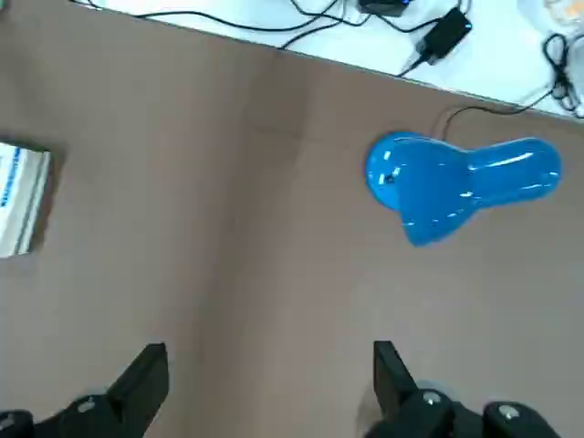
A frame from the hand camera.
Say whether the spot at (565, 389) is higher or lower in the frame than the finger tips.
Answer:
lower
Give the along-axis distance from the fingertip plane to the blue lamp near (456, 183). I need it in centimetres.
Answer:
16 cm
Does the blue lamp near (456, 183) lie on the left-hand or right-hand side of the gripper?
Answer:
right
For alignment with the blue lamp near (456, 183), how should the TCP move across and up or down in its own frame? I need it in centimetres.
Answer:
15 cm right and 7 cm up
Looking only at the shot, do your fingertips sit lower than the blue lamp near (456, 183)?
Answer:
yes
